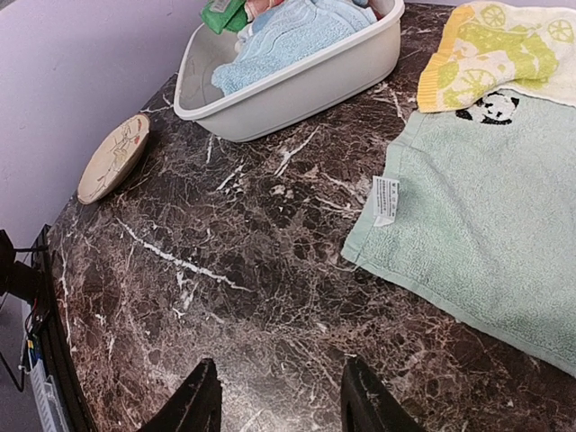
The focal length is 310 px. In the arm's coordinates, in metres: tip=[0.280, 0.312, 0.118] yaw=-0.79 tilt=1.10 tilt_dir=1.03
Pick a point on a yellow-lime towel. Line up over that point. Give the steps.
Yellow-lime towel: pixel (525, 54)
Spot straight below the gripper: (354, 383)
Offset right in the picture ≈ 0.217 m
Offset up in the picture ≈ 0.224 m
Picture right, in the arm's axes = (cos(yaw), sin(yaw)) = (cos(-0.79), sin(-0.79)) = (0.704, -0.710)
Picture up, in the arm's axes = (-sin(yaw), cos(yaw)) = (0.710, 0.704)
Move = offset right * picture right + offset up * picture up = 0.217 * (0.704, -0.710) + 0.224 * (0.710, 0.704) = (0.312, 0.004) m
Goal = tip + move = (0.280, 0.312) + (0.312, 0.004) = (0.592, 0.316) m
Distance to move = sqrt(0.312^2 + 0.004^2) = 0.312 m
Lined up already (within 0.02 m)? 0.312 >= 0.02, so no
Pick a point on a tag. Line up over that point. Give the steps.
Tag: pixel (384, 188)
Spot straight below the gripper: (354, 383)
Offset right in the picture ≈ 0.043 m
Offset up in the picture ≈ 0.116 m
Picture right, in the arm's axes = (cos(yaw), sin(yaw)) = (cos(-0.79), sin(-0.79)) = (0.704, -0.710)
Picture up, in the arm's axes = (-sin(yaw), cos(yaw)) = (0.710, 0.704)
Move = offset right * picture right + offset up * picture up = 0.043 * (0.704, -0.710) + 0.116 * (0.710, 0.704) = (0.113, 0.051) m
Goal = tip + move = (0.280, 0.312) + (0.113, 0.051) = (0.393, 0.363) m
Distance to move = sqrt(0.113^2 + 0.051^2) = 0.124 m
Lined up already (within 0.02 m)? 0.124 >= 0.02, so no
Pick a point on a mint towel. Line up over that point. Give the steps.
Mint towel: pixel (481, 238)
Spot straight below the gripper: (354, 383)
Offset right in the picture ≈ 0.100 m
Offset up in the picture ≈ 0.077 m
Picture right, in the arm's axes = (cos(yaw), sin(yaw)) = (cos(-0.79), sin(-0.79)) = (0.704, -0.710)
Picture up, in the arm's axes = (-sin(yaw), cos(yaw)) = (0.710, 0.704)
Move = offset right * picture right + offset up * picture up = 0.100 * (0.704, -0.710) + 0.077 * (0.710, 0.704) = (0.125, -0.017) m
Goal = tip + move = (0.280, 0.312) + (0.125, -0.017) = (0.405, 0.295) m
Distance to move = sqrt(0.125^2 + (-0.017)^2) = 0.126 m
Lined up already (within 0.02 m)? 0.126 >= 0.02, so no
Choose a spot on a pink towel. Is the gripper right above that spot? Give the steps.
Pink towel: pixel (253, 11)
Spot straight below the gripper: (354, 383)
Offset right in the picture ≈ -0.040 m
Offset up in the picture ≈ 0.400 m
Picture right, in the arm's axes = (cos(yaw), sin(yaw)) = (cos(-0.79), sin(-0.79)) = (0.704, -0.710)
Picture up, in the arm's axes = (-sin(yaw), cos(yaw)) = (0.710, 0.704)
Move = offset right * picture right + offset up * picture up = -0.040 * (0.704, -0.710) + 0.400 * (0.710, 0.704) = (0.256, 0.310) m
Goal = tip + move = (0.280, 0.312) + (0.256, 0.310) = (0.536, 0.622) m
Distance to move = sqrt(0.256^2 + 0.310^2) = 0.402 m
Lined up (within 0.02 m)? 0.402 >= 0.02, so no
